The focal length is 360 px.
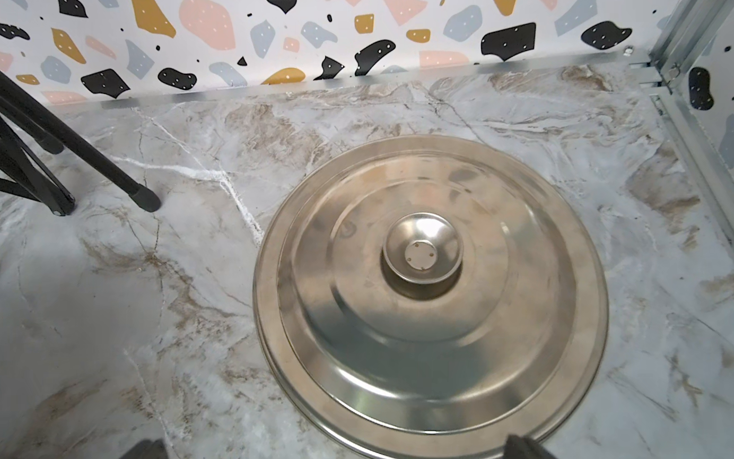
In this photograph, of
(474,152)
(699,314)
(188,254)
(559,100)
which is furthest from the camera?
(559,100)

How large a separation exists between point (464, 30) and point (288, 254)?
30.0cm

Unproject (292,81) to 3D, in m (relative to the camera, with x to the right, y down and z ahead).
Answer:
(-0.096, -0.172, 0.453)

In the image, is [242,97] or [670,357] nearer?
[670,357]

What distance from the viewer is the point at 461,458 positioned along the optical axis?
0.708 feet

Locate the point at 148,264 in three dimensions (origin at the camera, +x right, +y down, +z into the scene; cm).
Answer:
(-19.7, 2.9, 30.4)

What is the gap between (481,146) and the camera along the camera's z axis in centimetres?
34.1

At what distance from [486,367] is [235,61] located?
413mm

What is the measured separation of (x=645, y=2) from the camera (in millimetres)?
392

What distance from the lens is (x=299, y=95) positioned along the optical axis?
40.7cm

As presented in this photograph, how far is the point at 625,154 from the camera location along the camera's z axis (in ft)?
1.086

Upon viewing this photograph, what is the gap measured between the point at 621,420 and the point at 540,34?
358 mm

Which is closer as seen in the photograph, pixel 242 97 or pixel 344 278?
pixel 344 278

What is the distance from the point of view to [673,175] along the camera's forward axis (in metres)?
0.316

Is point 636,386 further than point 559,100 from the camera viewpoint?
No

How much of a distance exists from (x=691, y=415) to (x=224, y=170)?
1.307 ft

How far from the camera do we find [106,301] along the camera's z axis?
288 mm

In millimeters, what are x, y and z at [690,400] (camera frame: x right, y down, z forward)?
(196, 98, 228)

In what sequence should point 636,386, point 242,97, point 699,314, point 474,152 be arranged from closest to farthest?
point 636,386, point 699,314, point 474,152, point 242,97

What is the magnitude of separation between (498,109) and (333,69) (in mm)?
197

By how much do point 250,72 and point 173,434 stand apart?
378 mm

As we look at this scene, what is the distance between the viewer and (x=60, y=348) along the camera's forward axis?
10.52 inches

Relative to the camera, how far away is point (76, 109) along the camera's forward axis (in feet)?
1.411
